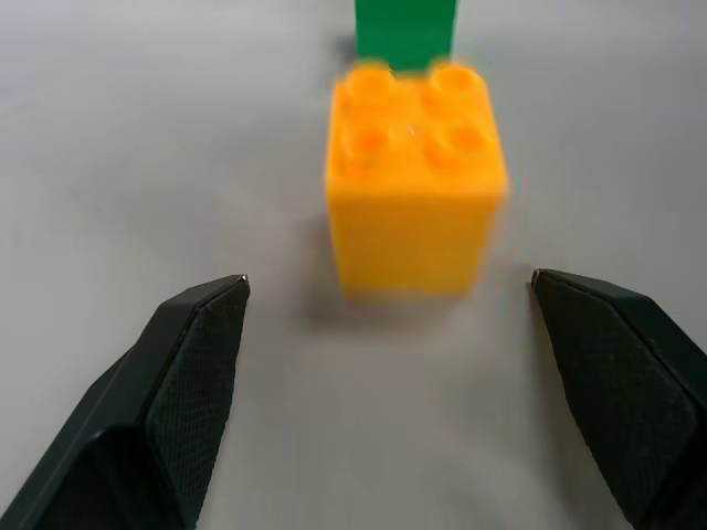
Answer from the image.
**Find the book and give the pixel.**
not visible

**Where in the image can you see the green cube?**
(403, 27)

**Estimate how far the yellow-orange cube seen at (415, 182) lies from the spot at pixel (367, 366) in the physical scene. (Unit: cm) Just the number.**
4

